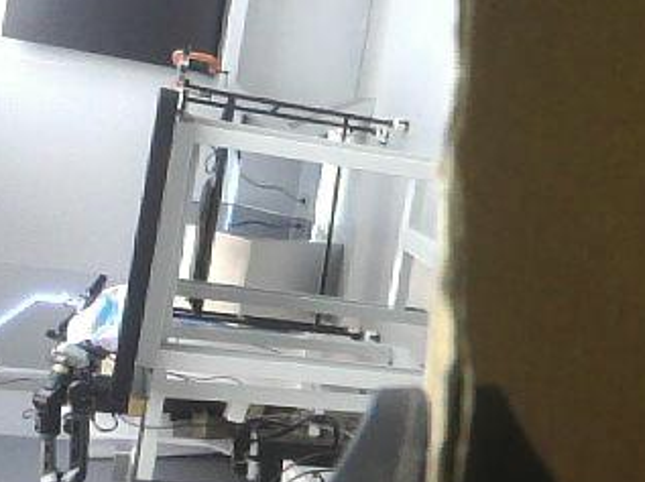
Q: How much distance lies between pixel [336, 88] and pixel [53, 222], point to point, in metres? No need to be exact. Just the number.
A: 1.49
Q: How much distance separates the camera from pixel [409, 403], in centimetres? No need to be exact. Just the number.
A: 11
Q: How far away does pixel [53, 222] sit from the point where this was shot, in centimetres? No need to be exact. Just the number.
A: 495
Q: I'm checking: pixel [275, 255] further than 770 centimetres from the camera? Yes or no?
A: no
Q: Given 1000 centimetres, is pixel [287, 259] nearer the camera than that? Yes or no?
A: yes
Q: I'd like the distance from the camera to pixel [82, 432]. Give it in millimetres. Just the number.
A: 2823
